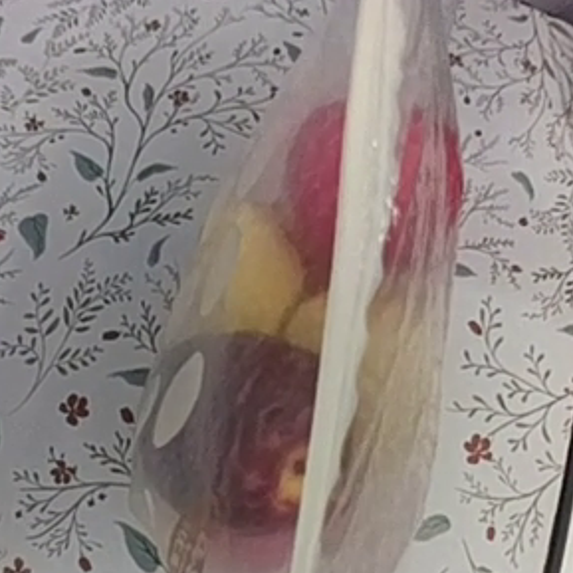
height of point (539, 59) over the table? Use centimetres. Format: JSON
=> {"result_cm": 0.0}
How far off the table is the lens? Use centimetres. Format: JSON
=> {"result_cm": 34.4}
